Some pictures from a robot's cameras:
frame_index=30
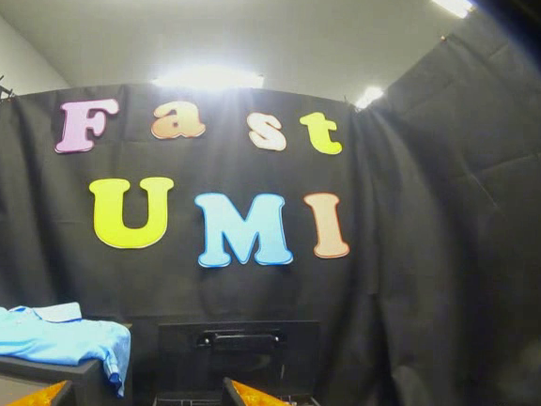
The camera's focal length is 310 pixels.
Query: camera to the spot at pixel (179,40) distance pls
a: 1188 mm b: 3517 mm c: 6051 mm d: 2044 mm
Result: d
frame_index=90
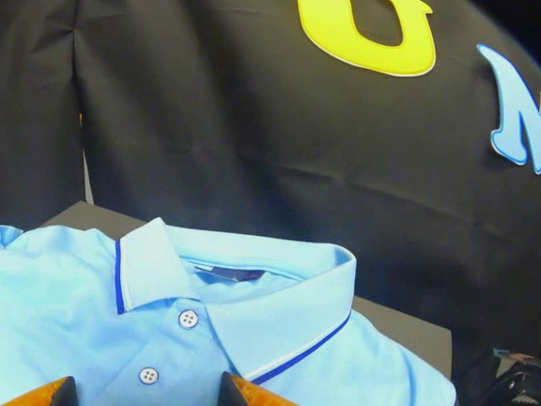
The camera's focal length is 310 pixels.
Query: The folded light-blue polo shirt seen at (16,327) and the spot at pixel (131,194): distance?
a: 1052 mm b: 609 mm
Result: b
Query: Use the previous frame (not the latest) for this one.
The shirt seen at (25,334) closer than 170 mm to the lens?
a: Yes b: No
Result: b
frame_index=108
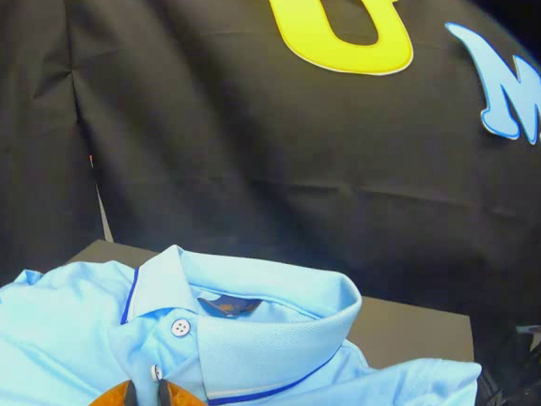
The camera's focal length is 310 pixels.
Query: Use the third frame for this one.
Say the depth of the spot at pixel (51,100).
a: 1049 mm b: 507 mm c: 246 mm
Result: b
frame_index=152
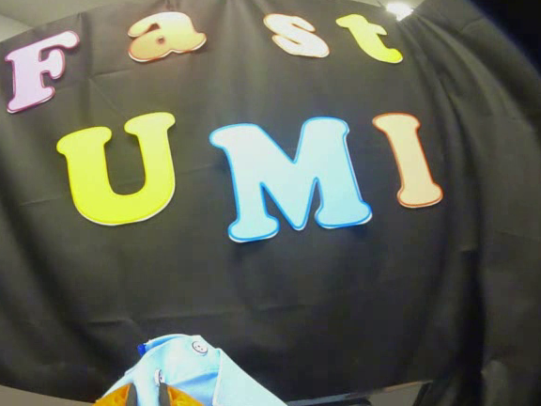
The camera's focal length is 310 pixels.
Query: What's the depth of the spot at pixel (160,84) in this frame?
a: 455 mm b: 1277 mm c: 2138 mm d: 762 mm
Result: d
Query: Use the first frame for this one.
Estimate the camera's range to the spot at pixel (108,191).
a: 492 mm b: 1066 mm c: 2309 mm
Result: b
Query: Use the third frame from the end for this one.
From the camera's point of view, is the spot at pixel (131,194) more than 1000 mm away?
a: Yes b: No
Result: b
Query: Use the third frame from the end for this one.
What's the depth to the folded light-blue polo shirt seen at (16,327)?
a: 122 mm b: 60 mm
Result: a
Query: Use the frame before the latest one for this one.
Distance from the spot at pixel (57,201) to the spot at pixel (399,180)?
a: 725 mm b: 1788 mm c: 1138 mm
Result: a
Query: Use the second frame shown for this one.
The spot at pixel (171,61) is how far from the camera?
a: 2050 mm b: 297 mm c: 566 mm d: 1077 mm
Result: c
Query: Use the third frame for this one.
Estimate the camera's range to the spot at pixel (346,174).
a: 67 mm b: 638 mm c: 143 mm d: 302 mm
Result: b
